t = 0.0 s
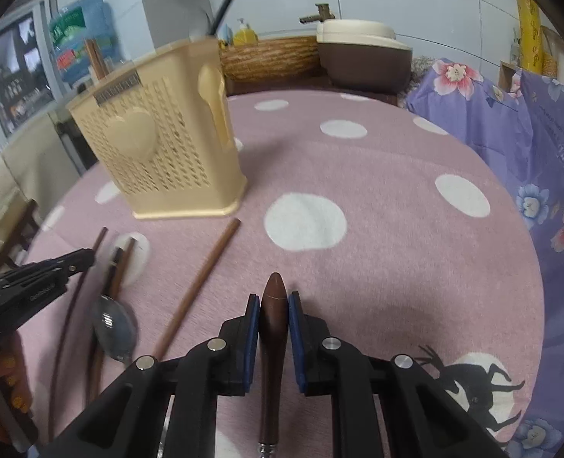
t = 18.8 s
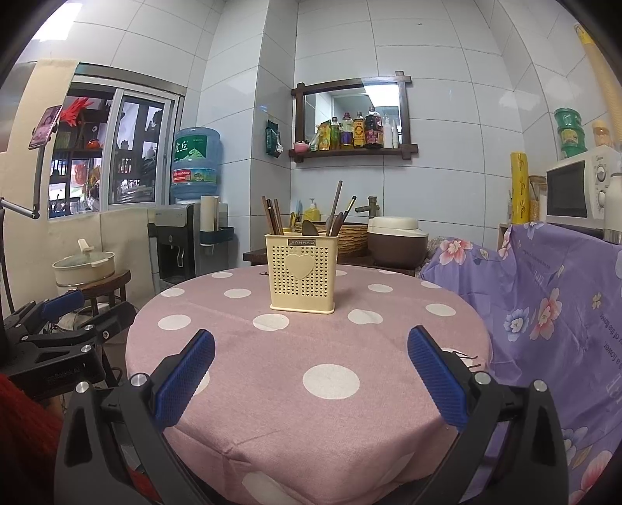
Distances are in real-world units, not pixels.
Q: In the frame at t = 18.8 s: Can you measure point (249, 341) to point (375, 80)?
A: 58.5in
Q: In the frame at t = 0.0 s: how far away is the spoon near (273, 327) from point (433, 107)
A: 21.8in
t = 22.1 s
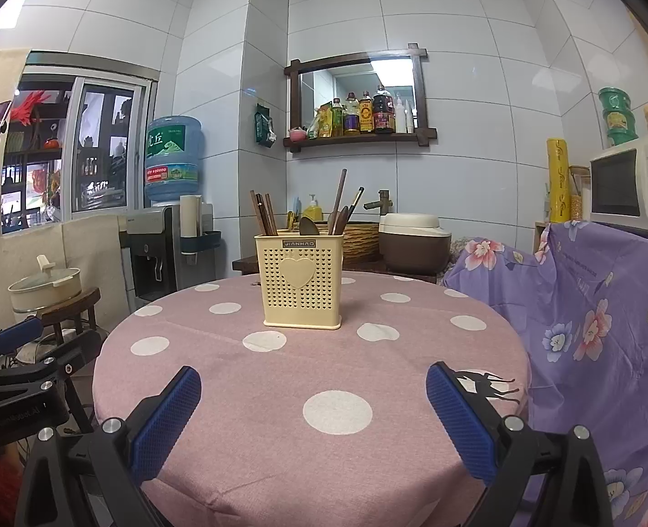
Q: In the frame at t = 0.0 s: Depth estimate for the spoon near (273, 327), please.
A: 4.3in
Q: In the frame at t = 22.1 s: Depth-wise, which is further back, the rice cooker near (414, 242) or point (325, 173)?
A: Point (325, 173)
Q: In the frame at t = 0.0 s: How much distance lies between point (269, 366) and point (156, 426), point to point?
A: 2.6in
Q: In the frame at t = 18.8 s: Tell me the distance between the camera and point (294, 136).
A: 54.4in
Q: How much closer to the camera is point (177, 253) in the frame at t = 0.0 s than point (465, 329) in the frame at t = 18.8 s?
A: 7.0in
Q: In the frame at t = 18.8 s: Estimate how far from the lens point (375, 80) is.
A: 42.7in
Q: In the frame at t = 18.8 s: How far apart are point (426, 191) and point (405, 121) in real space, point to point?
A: 16.6in
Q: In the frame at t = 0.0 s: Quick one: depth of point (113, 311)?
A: 5.3in
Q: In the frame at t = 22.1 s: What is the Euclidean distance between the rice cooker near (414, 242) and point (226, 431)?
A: 28.5in
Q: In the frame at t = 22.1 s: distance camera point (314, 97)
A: 52.9in
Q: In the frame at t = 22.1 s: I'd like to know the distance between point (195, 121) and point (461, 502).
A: 55.7in
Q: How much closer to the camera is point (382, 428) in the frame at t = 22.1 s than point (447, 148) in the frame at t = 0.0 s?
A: 1.6in
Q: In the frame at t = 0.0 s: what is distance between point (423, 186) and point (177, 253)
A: 9.8in
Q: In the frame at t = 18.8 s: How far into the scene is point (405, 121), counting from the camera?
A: 42.8in
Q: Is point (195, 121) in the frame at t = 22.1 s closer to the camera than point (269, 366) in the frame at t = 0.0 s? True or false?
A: False
